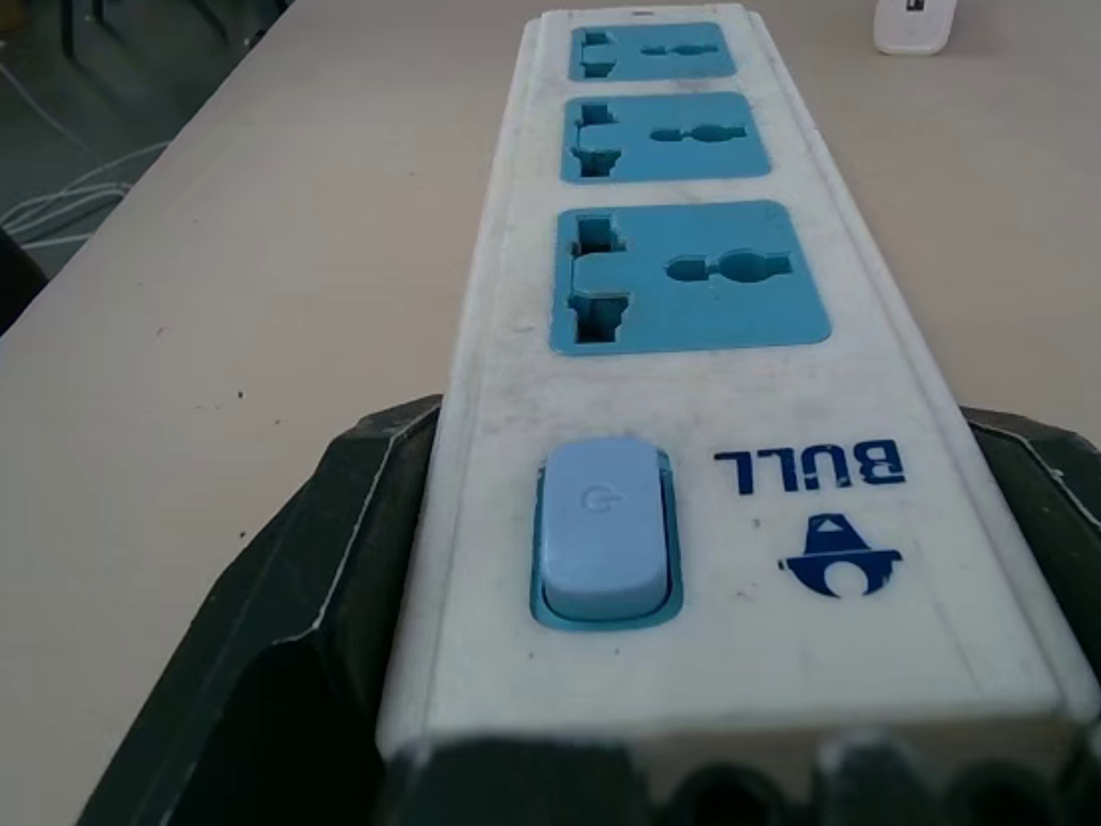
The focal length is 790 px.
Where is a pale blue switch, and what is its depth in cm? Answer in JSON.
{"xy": [604, 538], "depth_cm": 6.8}
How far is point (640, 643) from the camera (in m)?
0.063
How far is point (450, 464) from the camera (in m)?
0.079
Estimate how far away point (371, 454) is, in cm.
7.4
